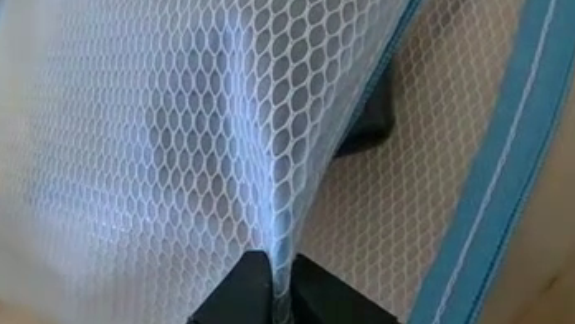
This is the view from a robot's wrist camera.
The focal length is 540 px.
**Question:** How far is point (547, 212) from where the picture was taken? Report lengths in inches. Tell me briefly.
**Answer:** Point (547, 212) has a depth from the camera of 6.3 in.

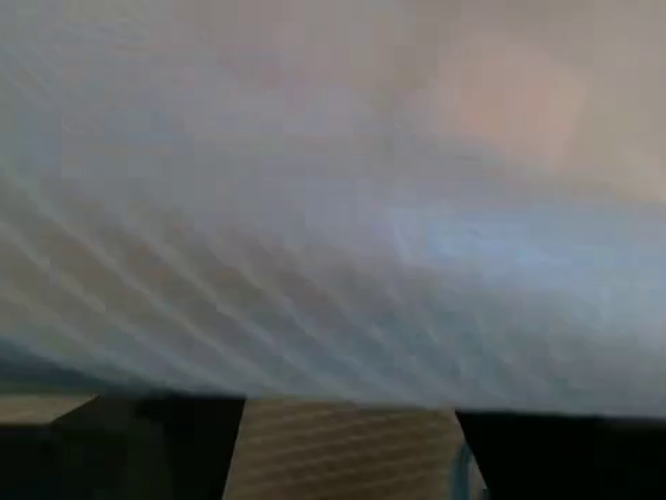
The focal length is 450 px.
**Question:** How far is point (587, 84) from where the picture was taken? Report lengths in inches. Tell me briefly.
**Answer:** Point (587, 84) has a depth from the camera of 6.2 in.

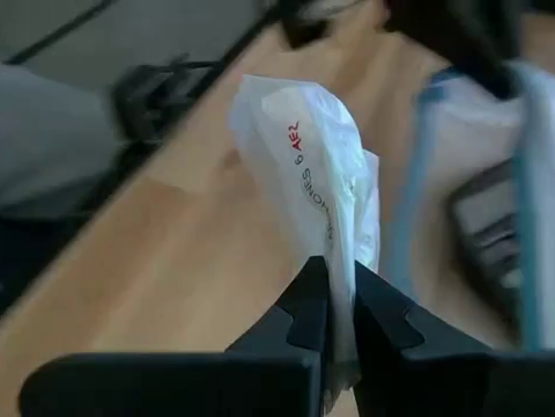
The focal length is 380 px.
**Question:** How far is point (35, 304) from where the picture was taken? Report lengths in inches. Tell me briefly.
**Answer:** Point (35, 304) has a depth from the camera of 8.9 in.

